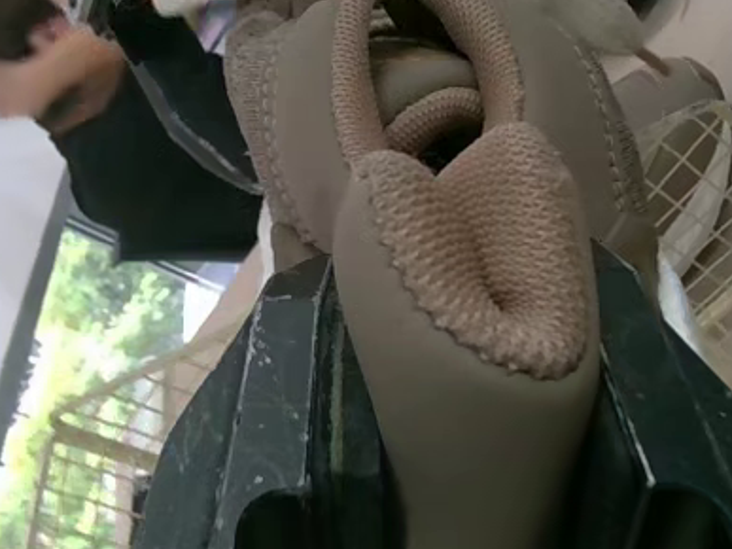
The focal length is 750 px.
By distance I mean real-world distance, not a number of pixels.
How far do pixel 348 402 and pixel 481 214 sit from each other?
0.066 feet

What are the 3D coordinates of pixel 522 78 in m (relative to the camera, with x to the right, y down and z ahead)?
(0.018, -0.023, 0.084)

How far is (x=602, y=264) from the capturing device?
7.7 cm

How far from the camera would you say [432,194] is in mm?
64

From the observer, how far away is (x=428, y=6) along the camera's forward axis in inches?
3.64

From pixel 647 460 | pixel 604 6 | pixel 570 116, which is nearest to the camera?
pixel 647 460

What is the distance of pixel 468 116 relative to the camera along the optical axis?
0.086 m

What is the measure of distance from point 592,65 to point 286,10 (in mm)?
51

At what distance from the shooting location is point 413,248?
2.39 inches

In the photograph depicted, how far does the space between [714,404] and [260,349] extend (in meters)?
0.039

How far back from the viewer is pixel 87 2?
0.529 feet

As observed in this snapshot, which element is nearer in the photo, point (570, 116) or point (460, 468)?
point (460, 468)

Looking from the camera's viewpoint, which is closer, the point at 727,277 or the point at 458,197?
the point at 458,197

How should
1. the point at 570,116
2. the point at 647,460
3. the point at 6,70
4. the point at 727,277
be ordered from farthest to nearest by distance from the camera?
the point at 6,70 > the point at 727,277 > the point at 570,116 > the point at 647,460

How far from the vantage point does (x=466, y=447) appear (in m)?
0.059

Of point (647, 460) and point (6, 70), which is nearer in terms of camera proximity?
point (647, 460)

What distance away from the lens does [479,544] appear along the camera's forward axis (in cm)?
6.4

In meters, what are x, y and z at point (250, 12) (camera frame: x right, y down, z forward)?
(-0.019, -0.045, 0.122)

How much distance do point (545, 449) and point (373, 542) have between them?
0.016m

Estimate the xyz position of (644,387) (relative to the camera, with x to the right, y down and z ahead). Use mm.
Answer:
(23, 9, 62)

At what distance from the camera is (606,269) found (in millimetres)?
77

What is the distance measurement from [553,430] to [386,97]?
0.045 metres

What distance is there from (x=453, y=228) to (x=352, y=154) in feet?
0.065
